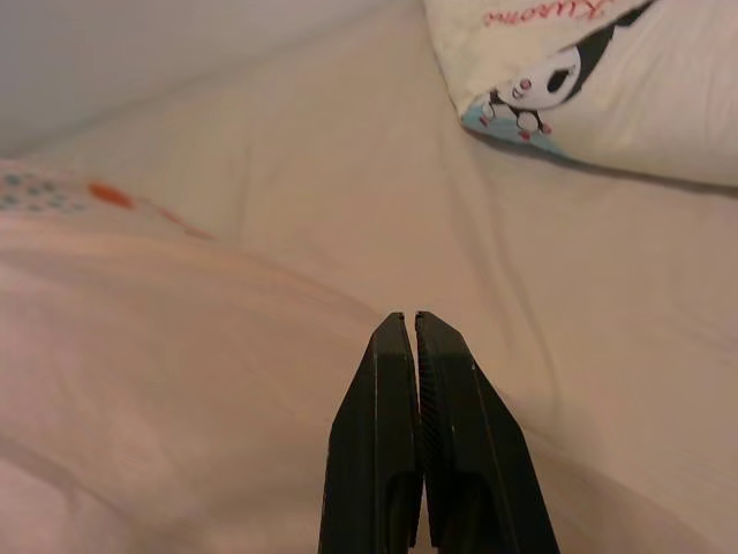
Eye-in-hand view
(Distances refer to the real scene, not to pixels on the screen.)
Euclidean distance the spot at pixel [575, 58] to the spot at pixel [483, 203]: 16.2 cm
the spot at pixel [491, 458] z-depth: 6.8 cm
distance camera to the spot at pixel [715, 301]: 36.8 cm
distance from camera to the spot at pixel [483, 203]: 50.9 cm
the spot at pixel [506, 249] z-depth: 46.6 cm
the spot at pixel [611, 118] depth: 42.6 cm
